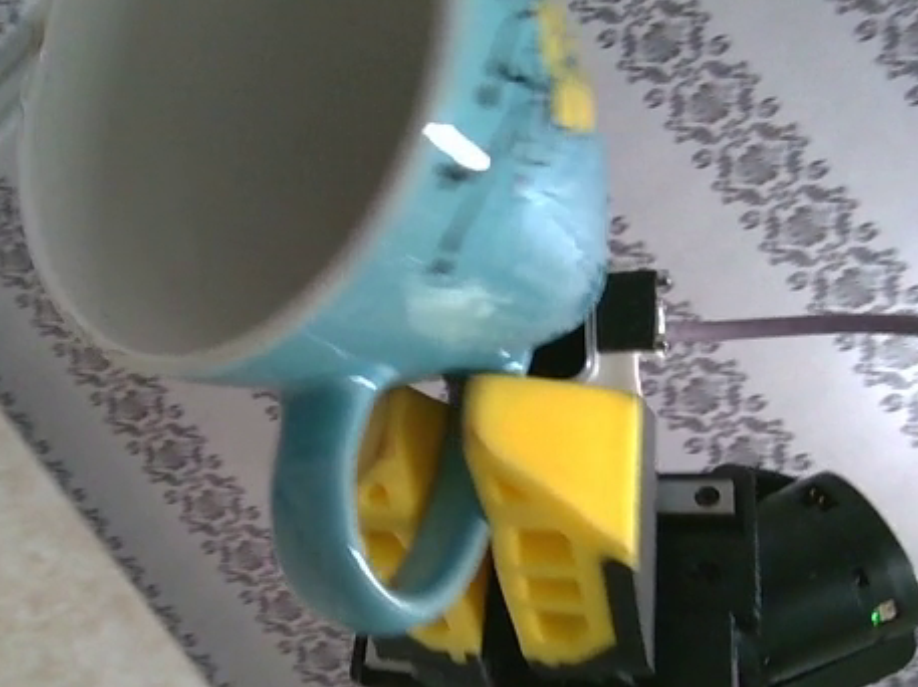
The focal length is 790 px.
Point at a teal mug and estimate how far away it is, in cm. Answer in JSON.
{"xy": [314, 187], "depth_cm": 12.3}
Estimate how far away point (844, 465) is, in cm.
61.1
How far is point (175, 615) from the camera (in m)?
0.767
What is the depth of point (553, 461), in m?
0.136
